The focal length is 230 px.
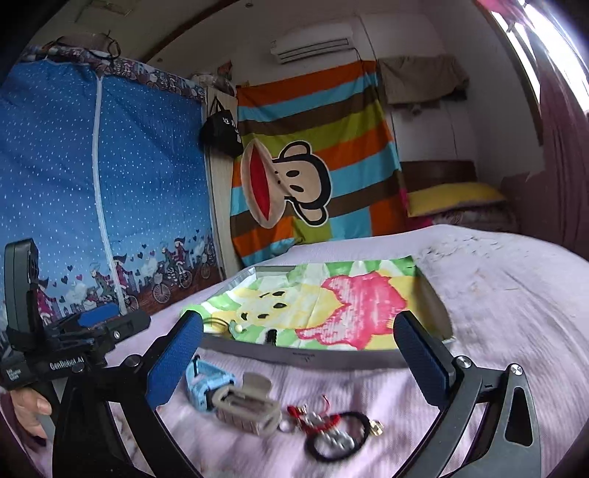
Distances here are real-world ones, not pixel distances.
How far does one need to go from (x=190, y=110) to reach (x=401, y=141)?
155.0 centimetres

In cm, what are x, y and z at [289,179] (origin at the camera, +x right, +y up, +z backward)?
(-4.9, 50.6, -160.5)

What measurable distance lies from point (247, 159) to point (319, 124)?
64.1 centimetres

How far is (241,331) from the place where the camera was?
30.3 cm

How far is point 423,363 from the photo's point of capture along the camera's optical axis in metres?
0.070

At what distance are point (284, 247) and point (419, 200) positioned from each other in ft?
2.954

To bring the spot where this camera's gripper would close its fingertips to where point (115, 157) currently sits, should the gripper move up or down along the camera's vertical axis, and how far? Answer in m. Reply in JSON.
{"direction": "up", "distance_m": 0.434}

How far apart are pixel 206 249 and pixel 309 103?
55.45 inches

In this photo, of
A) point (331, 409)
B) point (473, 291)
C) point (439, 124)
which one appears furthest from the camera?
point (439, 124)

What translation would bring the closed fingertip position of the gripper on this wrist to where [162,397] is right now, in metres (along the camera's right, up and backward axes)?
(-0.050, -0.018, 0.071)

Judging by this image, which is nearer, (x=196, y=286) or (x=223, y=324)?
(x=223, y=324)

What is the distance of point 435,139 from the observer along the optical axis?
1.396 metres

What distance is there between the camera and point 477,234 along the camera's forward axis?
0.444 meters

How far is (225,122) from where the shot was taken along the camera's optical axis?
1241 millimetres

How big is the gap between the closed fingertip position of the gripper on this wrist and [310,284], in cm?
31.1

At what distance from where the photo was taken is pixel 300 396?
0.204 meters

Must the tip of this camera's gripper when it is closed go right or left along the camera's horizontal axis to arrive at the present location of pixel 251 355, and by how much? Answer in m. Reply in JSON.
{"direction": "left", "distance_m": 0.054}

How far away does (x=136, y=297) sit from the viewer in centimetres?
77.1

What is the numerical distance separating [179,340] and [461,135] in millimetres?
2087

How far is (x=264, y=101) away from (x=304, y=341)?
1963 millimetres

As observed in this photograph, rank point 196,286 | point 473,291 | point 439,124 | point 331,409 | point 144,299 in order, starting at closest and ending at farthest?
point 331,409
point 473,291
point 144,299
point 196,286
point 439,124

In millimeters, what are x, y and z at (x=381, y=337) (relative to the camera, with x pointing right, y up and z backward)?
(110, -115, -260)

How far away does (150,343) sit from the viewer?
0.837ft

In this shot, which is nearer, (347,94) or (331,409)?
(331,409)

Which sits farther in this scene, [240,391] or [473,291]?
[473,291]

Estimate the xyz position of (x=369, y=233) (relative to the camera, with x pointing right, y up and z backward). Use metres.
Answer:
(0.495, 0.099, -1.476)

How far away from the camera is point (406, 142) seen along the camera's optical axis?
58.74 inches
